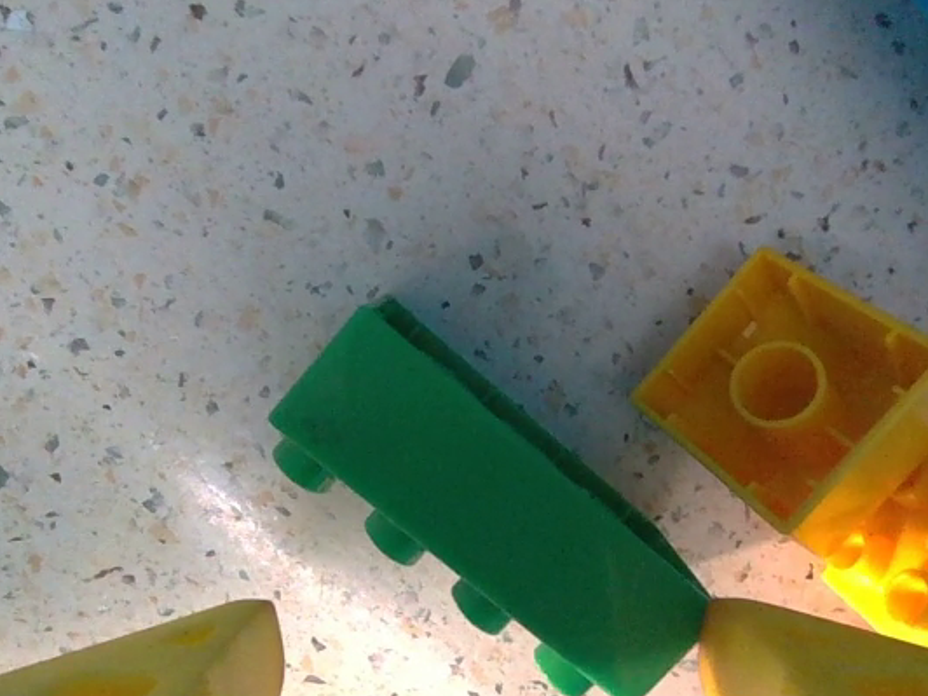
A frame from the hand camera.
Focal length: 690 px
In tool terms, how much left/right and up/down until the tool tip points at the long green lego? Left 0.0 in, up 0.9 in
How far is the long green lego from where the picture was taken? ~3.3 in
